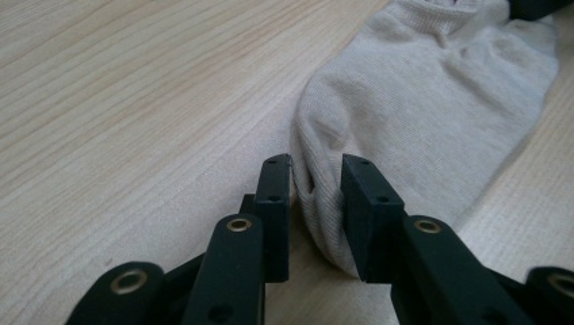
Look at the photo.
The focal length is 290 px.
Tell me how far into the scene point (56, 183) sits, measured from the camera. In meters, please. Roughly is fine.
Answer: 0.12 m.
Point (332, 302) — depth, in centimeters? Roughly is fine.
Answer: Depth: 10 cm.
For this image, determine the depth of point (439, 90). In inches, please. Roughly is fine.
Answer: I'd say 5 in.
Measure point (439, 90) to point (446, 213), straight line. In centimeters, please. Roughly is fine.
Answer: Just about 6 cm.
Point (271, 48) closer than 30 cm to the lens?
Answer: Yes.
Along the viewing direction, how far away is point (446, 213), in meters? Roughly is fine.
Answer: Depth: 0.10 m.
